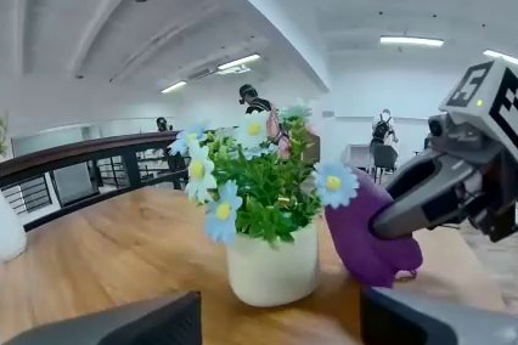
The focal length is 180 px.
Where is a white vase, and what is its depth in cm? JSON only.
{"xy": [266, 275], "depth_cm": 15.3}
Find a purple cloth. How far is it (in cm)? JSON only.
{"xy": [372, 260], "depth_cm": 16.4}
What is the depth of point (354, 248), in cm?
17.0
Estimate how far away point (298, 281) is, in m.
0.162
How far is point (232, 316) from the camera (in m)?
0.156
